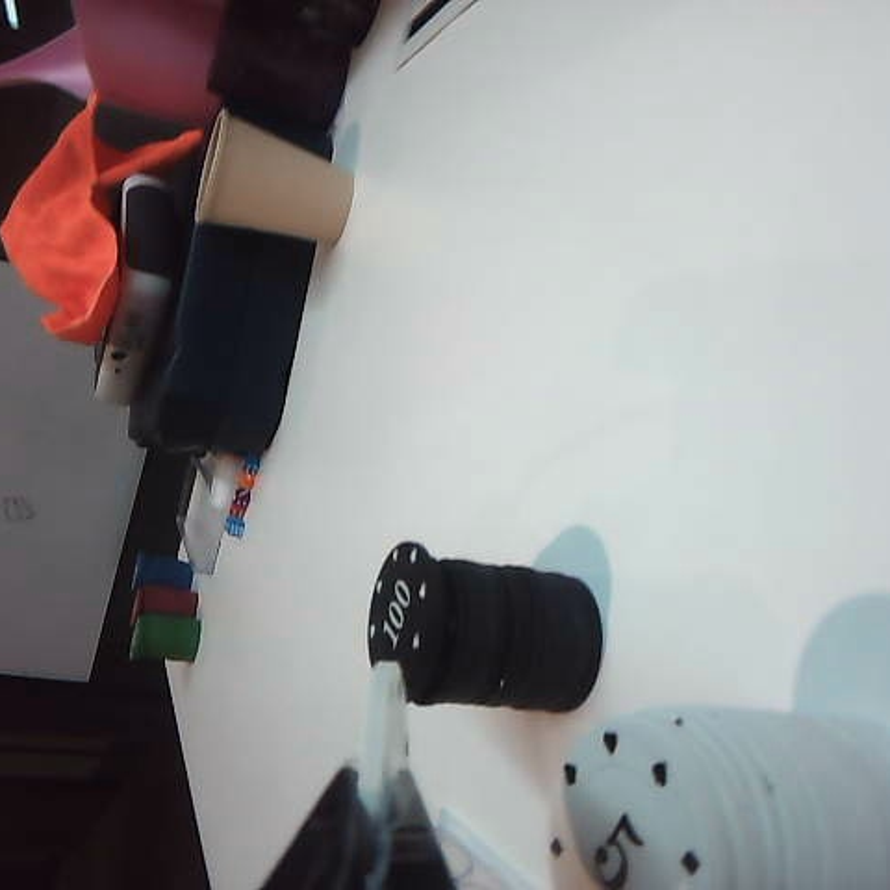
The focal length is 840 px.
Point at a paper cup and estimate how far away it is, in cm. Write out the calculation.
Location: (262, 184)
Edges: (204, 165), (353, 190)
Size in the image = √((353 - 204)² + (190 - 165)²) = 151 px
True size ≈ 9.7 cm
Depth = focal length · true size / size in the image = 840 · 9.7 / 151 = 54.0 cm
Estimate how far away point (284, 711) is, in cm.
46.9
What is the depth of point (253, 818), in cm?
48.1
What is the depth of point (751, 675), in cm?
17.7
